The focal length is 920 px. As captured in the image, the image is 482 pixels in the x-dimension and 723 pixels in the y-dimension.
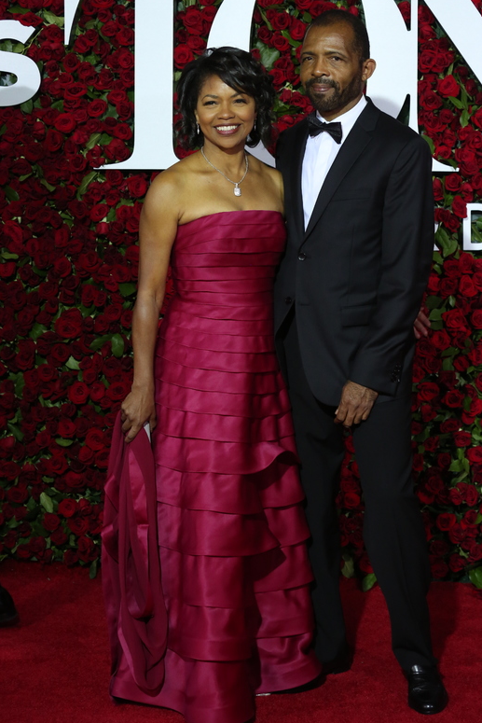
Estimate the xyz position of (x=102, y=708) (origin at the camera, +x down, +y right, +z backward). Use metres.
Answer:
(1.02, -0.41, -2.72)

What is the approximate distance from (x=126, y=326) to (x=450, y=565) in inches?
64.9

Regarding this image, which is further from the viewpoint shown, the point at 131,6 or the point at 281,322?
the point at 131,6

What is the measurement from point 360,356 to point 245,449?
0.43m

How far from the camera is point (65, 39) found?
3671 mm

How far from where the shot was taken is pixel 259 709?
2.70 meters

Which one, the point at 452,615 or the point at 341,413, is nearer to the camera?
the point at 341,413

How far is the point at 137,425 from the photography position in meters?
2.71

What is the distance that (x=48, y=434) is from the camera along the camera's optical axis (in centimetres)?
385

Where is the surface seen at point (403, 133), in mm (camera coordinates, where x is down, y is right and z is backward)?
(-652, 465, -2618)

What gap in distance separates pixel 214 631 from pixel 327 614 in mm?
456

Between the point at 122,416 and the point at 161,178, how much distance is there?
2.33 feet

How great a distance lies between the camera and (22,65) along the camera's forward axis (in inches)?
146

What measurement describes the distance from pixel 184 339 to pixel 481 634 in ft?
5.07

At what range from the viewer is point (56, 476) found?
12.8 ft

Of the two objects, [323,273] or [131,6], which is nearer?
[323,273]

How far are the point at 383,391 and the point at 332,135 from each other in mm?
767

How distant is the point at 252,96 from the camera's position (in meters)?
2.66

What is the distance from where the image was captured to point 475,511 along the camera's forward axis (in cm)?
371

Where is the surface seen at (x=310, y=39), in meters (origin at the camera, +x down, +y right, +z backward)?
(-0.94, 0.20, -2.67)

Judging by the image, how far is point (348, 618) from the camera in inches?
134
